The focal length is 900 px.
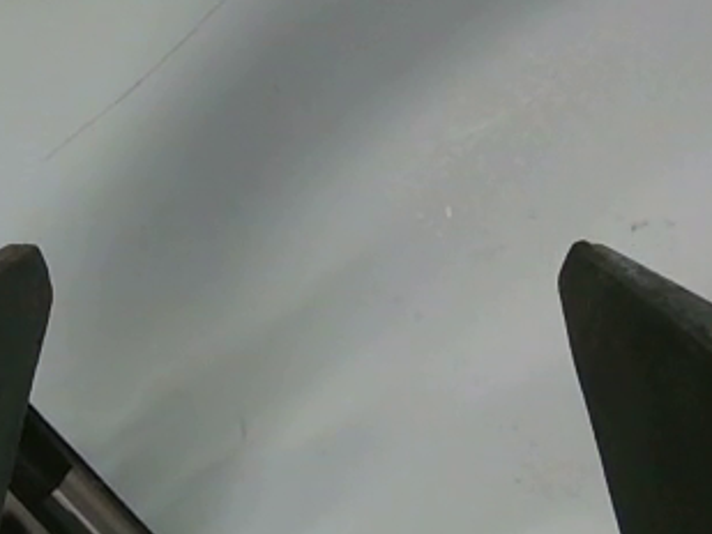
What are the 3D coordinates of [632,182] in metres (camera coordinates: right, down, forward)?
(0.104, -0.032, 0.342)

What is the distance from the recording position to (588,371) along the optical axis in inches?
5.64

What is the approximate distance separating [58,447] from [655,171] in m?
0.303

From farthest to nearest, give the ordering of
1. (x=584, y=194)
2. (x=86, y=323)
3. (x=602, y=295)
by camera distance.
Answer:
1. (x=86, y=323)
2. (x=584, y=194)
3. (x=602, y=295)

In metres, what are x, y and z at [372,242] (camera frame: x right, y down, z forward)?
(0.006, -0.011, 0.368)

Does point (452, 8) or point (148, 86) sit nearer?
point (452, 8)

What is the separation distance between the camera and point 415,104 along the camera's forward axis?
1.121ft

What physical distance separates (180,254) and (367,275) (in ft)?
0.263

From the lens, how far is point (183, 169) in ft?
1.206

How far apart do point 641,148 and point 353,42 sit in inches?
4.49

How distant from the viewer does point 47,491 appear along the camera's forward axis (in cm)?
45.0

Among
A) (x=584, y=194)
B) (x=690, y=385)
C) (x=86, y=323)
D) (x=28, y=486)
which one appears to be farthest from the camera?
(x=28, y=486)

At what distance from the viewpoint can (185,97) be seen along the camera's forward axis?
1.163ft

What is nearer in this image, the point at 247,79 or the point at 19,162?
the point at 247,79

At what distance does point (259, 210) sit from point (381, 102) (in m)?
0.069

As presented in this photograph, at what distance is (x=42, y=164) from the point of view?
377mm

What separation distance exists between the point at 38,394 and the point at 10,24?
0.176 metres

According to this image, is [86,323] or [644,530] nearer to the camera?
[644,530]

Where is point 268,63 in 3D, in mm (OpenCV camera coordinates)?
(-34, -79, 343)

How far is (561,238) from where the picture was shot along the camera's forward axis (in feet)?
1.167

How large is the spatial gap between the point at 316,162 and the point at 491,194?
0.070 m

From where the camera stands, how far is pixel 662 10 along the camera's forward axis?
12.37 inches

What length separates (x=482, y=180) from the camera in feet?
1.150
